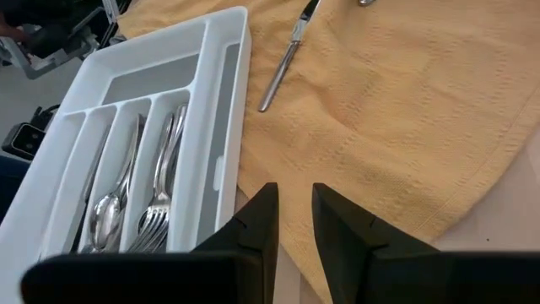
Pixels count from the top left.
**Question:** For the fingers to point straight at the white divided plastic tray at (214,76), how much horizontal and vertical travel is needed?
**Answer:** left 86 mm, up 19 mm

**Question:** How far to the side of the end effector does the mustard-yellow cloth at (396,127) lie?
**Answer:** right 115 mm

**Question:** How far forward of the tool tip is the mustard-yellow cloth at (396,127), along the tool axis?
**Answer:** 166 mm

